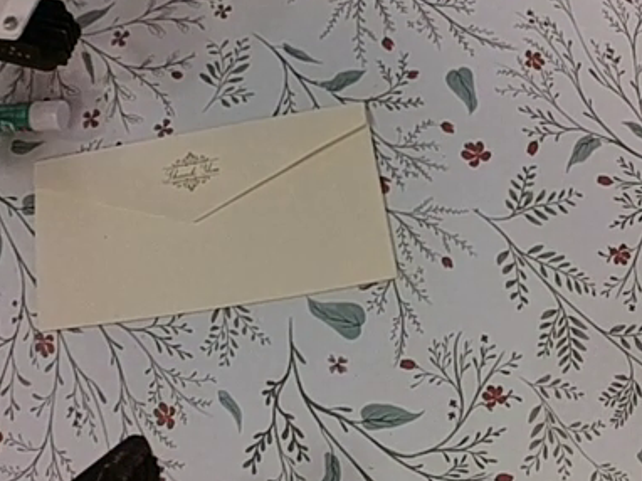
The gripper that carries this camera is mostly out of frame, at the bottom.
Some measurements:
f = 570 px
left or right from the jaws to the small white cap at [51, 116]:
left
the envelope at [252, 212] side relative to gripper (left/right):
left
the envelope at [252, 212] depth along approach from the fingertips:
219 mm
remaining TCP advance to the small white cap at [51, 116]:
244 mm
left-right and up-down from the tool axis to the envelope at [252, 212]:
81 mm left, 68 mm down
